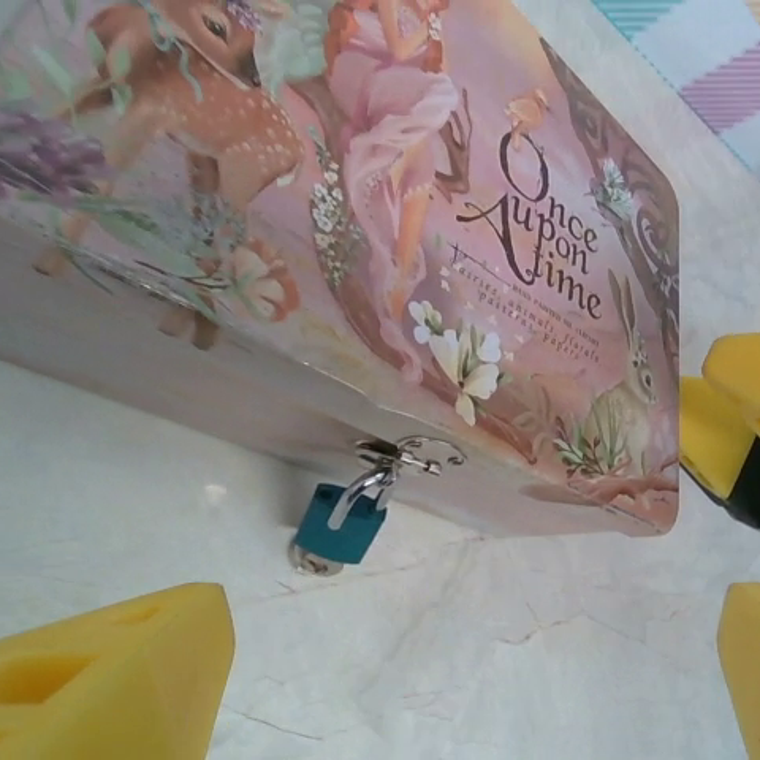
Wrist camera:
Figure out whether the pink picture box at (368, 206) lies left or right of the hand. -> Left
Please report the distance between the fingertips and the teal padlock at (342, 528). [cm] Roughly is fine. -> Approximately 12 cm
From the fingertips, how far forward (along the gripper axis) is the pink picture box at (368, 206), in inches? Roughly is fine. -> Approximately 4 in
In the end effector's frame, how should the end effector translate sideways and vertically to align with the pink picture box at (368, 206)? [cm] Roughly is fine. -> 3 cm left / 4 cm up
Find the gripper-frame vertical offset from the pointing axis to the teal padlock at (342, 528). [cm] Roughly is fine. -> 6 cm down
